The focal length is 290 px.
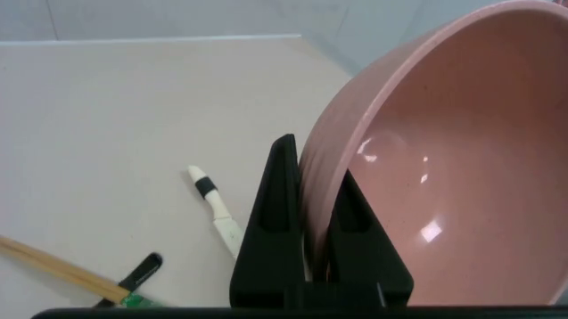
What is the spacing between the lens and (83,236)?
0.317 meters

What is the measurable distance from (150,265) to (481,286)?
0.295 meters

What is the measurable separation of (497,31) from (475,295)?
0.124 meters

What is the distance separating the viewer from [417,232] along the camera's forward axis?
0.159 metres

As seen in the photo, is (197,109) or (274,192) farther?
(197,109)

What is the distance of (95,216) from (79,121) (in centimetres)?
17.9

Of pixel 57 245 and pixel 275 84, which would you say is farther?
pixel 275 84

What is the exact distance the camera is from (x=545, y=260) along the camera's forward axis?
0.140 metres

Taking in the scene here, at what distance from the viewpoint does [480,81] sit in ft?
0.422

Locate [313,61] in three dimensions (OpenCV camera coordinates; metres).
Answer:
(0.080, -0.270, 0.807)

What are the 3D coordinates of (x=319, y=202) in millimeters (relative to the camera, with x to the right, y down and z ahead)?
(9, 12, 79)

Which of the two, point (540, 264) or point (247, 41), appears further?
point (247, 41)

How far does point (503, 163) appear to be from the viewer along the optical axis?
5.82 inches

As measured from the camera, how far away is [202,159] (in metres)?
0.441

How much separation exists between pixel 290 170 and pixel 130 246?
0.995 feet

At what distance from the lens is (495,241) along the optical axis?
0.151 m

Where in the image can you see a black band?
[205,186]

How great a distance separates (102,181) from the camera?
0.372 m
